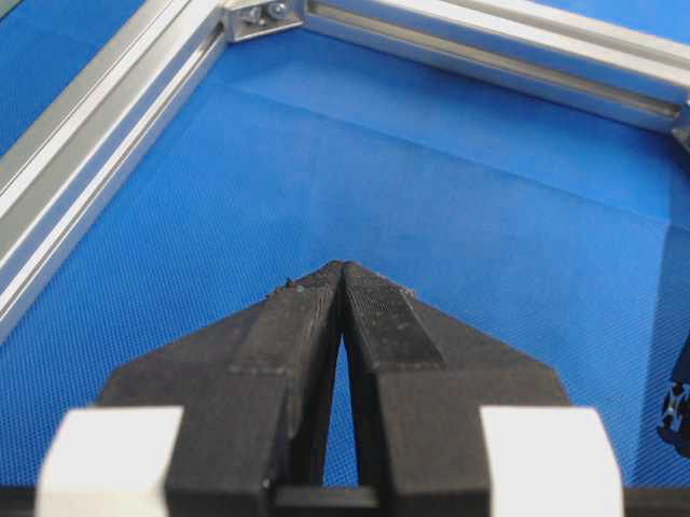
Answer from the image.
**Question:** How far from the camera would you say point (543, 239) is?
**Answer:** 0.269 meters

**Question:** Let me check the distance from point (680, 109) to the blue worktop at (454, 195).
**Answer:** 0.104 meters

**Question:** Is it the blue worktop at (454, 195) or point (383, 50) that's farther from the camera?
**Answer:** point (383, 50)

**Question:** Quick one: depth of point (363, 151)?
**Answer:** 0.291 meters

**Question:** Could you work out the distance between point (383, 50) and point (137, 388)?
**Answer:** 0.280 meters

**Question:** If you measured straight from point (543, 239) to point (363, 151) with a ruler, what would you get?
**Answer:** 0.082 meters

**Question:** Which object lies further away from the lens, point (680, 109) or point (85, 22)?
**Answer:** point (85, 22)

